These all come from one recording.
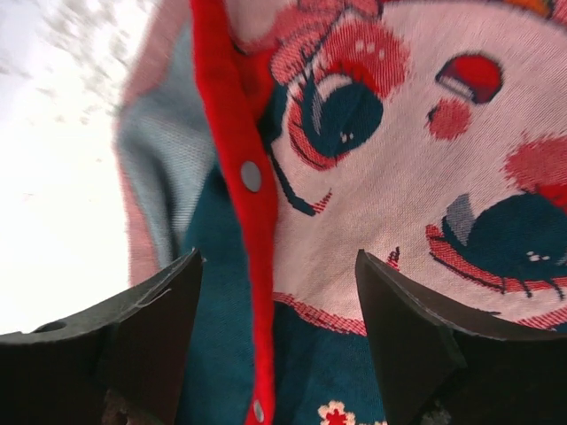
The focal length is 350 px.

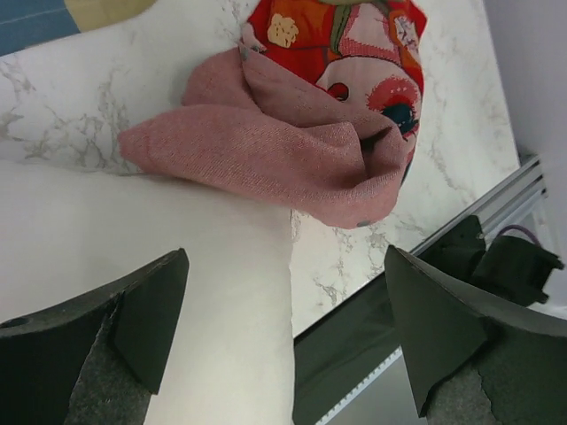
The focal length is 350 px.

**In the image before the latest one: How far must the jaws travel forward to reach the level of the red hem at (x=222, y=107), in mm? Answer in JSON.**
{"result_mm": 62}

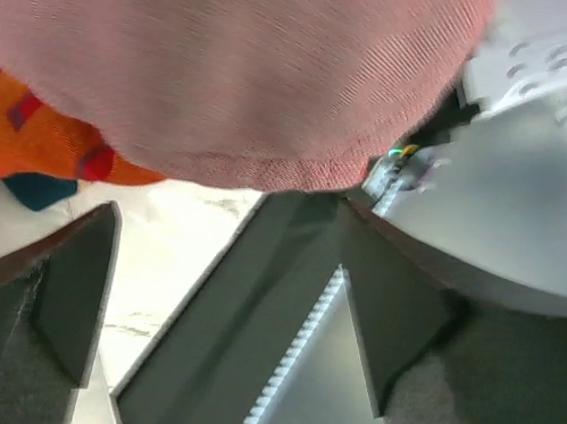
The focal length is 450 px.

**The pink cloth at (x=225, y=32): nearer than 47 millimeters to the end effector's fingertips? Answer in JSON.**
{"result": false}

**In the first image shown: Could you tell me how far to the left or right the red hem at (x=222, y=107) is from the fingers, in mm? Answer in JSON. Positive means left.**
{"left_mm": 25}

